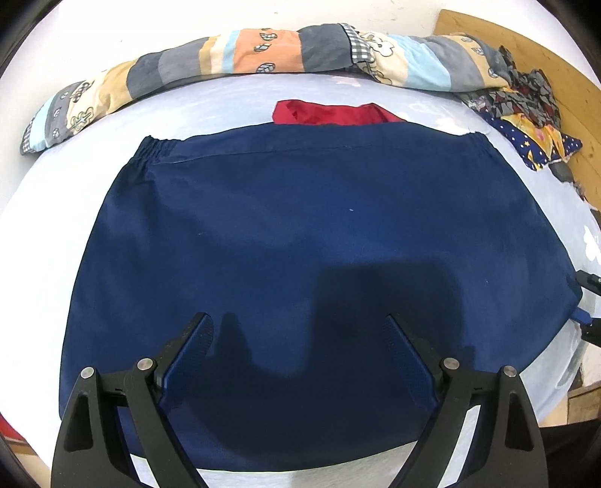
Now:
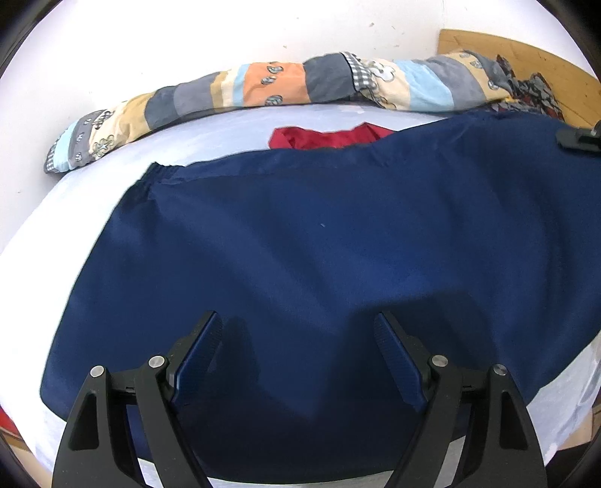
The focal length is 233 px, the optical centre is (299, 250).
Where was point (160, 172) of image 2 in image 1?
[156, 148]
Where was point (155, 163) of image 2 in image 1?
[149, 137]
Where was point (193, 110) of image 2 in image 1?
[178, 78]
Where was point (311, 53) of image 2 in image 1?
[304, 20]
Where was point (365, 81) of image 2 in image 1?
[364, 54]
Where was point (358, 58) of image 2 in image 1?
[356, 31]
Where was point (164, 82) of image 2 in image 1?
[146, 49]
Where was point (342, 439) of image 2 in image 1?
[373, 420]
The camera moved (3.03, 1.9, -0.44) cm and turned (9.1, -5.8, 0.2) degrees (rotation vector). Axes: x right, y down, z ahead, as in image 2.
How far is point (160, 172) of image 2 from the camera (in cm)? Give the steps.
Same point in image 1: (156, 148)
Lens distortion: too large to triangulate
Estimated depth ≈ 24.1 cm
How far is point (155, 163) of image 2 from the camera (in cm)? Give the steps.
Same point in image 1: (149, 137)
Lens distortion: too large to triangulate
Estimated depth ≈ 24.7 cm
